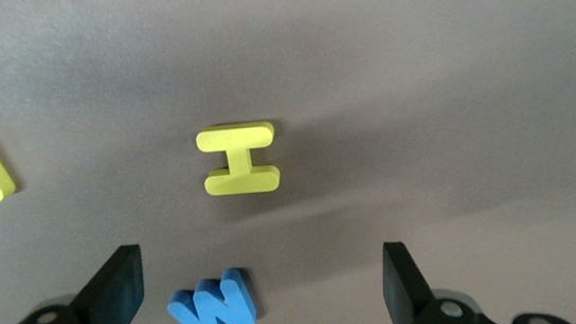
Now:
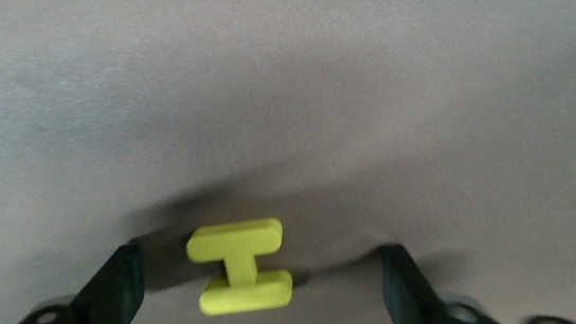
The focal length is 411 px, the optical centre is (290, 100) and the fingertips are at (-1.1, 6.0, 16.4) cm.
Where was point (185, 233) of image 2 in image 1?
[195, 132]
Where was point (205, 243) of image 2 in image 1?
[211, 136]
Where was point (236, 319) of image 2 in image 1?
[233, 203]
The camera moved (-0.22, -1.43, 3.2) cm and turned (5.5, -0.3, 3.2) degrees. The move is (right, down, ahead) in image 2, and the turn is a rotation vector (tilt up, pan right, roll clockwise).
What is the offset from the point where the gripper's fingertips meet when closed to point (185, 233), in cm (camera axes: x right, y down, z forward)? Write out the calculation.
In image 1: (195, 132)
Lens distortion: small
Without the rotation = (195, 132) rotated by (-5.5, 0.3, -3.2) degrees = (199, 177)
Disparity in y = 177 − 233 = -56 px
Pixels from centre = 177 − 100 = 77 px
Depth = (focal length × move down − pixels from centre × move ahead) / disparity = (411 × (-1.43) − 77 × 3.2) / (-56) = (-587.73 − 246.4) / (-56) = -834.13 / (-56) = 14.9 cm
Right of the camera = (x − centre x) × depth / focal length = (185 − 290) × 14.9 / 411 = -3.8 cm
Down from the camera = (y − centre y) × depth / focal length = (233 − 100) × 14.9 / 411 = 4.8 cm
From the fingertips = (right, down, depth) − fingertips = (-3.8, 4.8, 14.9) − (-1.1, 6.0, 16.4) = (-2.7, -1.2, -1.5) cm
Between the fingers? maybe
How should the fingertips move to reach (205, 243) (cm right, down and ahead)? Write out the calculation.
In image 1: (211, 136)
Lens distortion: small
Without the rotation = (211, 136) rotated by (-5.5, 0.3, -3.2) degrees = (215, 181)
Disparity in y = 181 − 243 = -62 px
Pixels from centre = 181 − 100 = 81 px
Depth = (focal length × move down − pixels from centre × move ahead) / disparity = (411 × (-1.43) − 81 × 3.2) / (-62) = (-587.73 − 259.2) / (-62) = -846.93 / (-62) = 13.7 cm
Right of the camera = (x − centre x) × depth / focal length = (205 − 290) × 13.7 / 411 = -2.8 cm
Down from the camera = (y − centre y) × depth / focal length = (243 − 100) × 13.7 / 411 = 4.8 cm
From the fingertips = (right, down, depth) − fingertips = (-2.8, 4.8, 13.7) − (-1.1, 6.0, 16.4) = (-1.7, -1.2, -2.7) cm
Between the fingers? maybe
